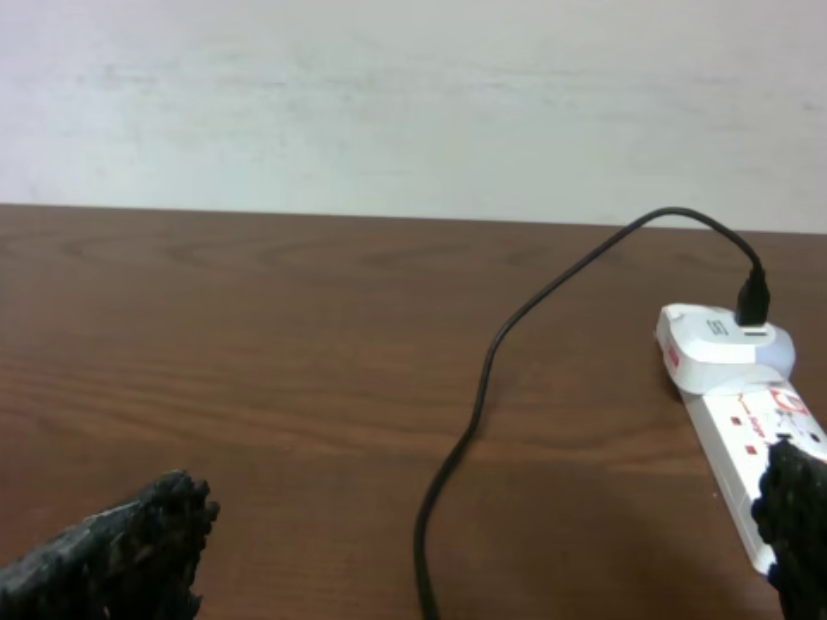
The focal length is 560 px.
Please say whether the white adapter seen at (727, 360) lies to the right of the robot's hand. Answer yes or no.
yes
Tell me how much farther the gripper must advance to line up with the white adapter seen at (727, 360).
around 8.2 inches
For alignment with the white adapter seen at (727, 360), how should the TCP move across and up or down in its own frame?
6.0 inches to the right; 3.6 inches down
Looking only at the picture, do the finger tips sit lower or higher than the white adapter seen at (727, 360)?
lower
